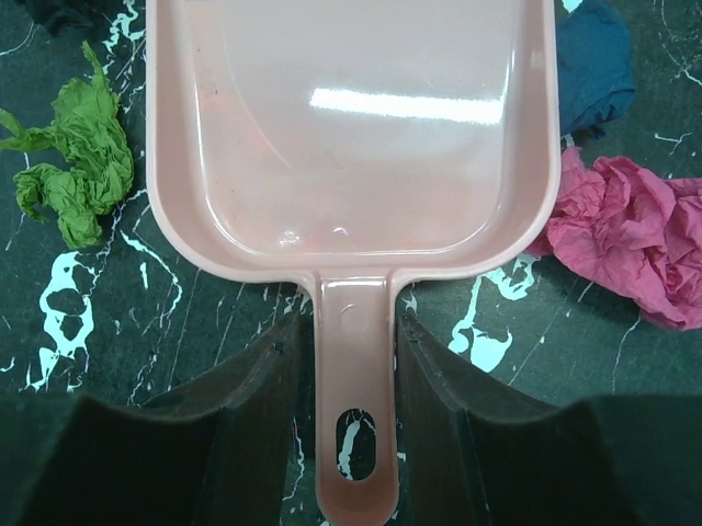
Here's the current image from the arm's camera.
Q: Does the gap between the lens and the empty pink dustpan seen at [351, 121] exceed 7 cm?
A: yes
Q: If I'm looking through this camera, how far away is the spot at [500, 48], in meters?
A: about 0.158 m
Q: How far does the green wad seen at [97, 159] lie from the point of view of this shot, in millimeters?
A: about 176 mm
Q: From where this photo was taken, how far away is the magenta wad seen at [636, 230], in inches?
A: about 5.5 in
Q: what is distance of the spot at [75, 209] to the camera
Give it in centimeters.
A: about 16.2 cm
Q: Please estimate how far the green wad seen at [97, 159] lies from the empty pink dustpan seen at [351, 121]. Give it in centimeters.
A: about 10.6 cm
